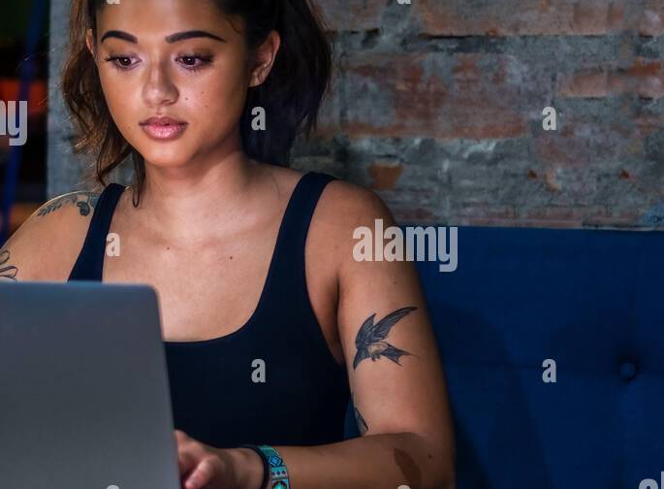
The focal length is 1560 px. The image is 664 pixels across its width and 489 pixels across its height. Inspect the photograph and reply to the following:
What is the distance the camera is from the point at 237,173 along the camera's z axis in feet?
6.12

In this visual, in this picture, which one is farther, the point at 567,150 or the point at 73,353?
the point at 567,150

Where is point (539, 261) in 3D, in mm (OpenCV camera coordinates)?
(255, 21, 1914)

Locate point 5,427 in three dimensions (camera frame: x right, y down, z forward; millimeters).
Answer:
(-247, 138, 1191)

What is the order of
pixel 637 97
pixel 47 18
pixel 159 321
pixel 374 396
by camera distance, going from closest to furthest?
pixel 159 321
pixel 374 396
pixel 637 97
pixel 47 18

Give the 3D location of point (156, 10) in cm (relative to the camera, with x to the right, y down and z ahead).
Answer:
(-20, -26, 177)

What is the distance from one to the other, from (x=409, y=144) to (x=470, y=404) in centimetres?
49

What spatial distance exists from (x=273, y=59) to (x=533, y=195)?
471mm

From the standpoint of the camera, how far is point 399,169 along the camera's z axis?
89.7 inches

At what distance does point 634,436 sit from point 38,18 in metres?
2.29

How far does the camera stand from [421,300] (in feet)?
5.68

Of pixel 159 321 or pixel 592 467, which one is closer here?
pixel 159 321

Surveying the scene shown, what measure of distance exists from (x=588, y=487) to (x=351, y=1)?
0.83 m

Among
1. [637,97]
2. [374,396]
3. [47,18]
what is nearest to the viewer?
[374,396]

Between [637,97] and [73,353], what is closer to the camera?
[73,353]

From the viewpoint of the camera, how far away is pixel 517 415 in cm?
190

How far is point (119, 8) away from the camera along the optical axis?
1.78 meters

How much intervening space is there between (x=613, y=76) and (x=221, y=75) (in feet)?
2.05

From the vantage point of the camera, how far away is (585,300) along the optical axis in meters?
1.89

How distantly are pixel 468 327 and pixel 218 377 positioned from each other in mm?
361

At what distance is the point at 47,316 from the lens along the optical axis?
3.80 ft

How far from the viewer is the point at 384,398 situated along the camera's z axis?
164 cm

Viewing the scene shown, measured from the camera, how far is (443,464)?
63.0 inches
